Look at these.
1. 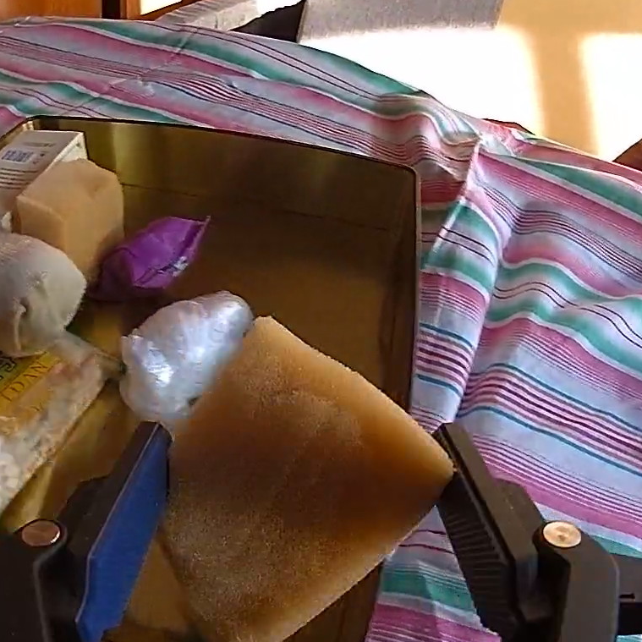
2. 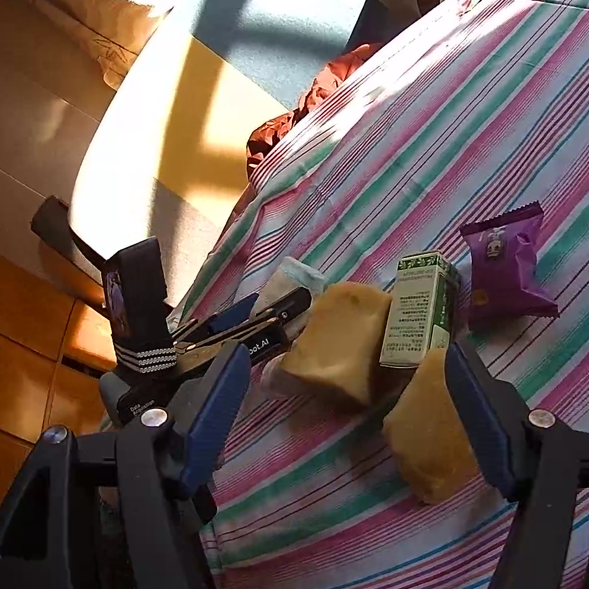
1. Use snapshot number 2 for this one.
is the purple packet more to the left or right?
right
